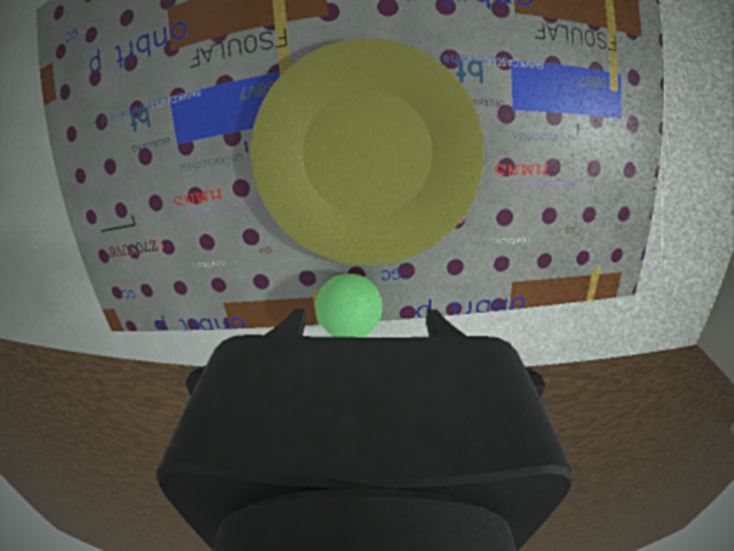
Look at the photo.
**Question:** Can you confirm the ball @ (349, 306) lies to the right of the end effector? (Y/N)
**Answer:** N

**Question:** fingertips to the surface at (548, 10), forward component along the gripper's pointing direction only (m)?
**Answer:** 0.175 metres

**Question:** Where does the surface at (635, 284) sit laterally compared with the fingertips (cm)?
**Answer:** 30.1 centimetres right

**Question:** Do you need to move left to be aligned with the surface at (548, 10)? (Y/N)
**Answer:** N

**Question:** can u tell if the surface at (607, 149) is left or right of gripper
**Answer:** right

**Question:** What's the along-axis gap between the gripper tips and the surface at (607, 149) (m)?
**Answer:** 0.173 metres

